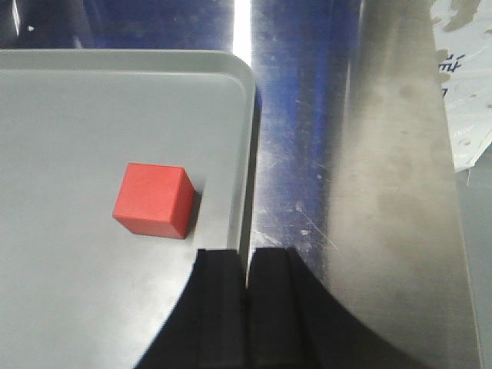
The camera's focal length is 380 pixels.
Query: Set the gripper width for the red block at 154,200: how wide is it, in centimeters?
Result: 4.5 centimeters
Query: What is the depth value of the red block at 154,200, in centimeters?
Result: 22.2 centimeters
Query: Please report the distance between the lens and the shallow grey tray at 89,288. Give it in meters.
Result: 0.239 meters
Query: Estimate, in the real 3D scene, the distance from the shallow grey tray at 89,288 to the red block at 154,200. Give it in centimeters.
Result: 7.4 centimeters
